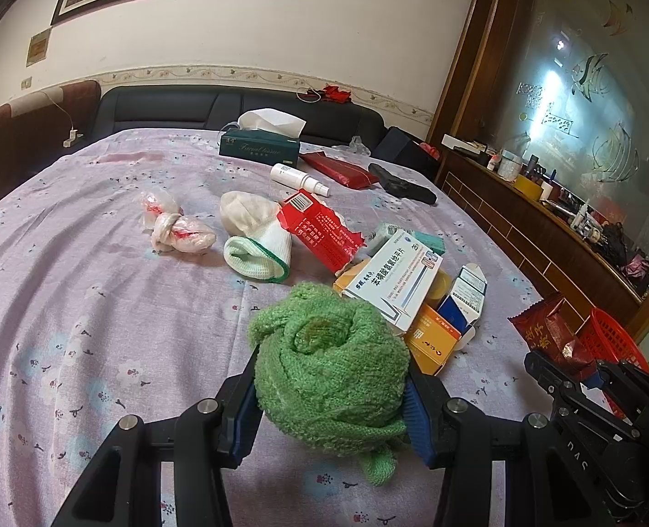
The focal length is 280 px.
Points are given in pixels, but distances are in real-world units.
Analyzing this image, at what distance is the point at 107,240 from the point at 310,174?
369 mm

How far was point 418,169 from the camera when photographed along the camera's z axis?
1370mm

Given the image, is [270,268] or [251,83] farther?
[251,83]

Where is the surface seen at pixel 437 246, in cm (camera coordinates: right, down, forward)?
(11.9, -1.9, 27.7)

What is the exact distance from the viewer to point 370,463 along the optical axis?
91 mm

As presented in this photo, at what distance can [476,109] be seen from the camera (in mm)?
1167

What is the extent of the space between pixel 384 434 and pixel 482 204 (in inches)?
43.45

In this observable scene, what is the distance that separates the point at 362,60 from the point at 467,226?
1.55m

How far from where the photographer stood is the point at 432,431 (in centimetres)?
6.2

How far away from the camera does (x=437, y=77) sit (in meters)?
1.50

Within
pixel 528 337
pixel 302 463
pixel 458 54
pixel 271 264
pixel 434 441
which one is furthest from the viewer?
pixel 458 54

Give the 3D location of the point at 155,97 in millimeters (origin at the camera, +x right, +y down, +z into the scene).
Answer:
(-990, -984, 1204)

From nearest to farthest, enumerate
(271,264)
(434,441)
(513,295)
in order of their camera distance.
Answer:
(434,441)
(271,264)
(513,295)

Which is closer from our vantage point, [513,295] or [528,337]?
[528,337]

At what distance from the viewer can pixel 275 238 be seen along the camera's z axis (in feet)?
0.78

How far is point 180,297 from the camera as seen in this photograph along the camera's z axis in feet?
0.63

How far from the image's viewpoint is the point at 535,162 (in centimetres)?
81.5

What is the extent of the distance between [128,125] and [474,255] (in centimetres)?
180.4

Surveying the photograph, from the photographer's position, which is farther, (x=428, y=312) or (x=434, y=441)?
(x=428, y=312)

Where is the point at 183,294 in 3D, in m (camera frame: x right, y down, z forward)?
(-0.109, 0.022, 0.197)

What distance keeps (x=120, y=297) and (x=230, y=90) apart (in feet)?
5.20

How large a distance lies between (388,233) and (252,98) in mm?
1474

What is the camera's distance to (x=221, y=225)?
0.29m
